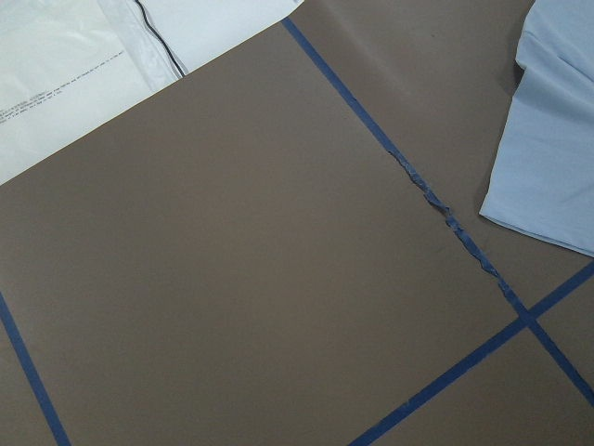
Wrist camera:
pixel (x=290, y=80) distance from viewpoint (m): 0.467
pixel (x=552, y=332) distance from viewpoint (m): 0.386
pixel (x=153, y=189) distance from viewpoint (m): 0.439
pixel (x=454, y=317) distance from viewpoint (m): 0.394
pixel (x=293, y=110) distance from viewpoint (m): 0.457
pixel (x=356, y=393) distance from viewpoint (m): 0.379
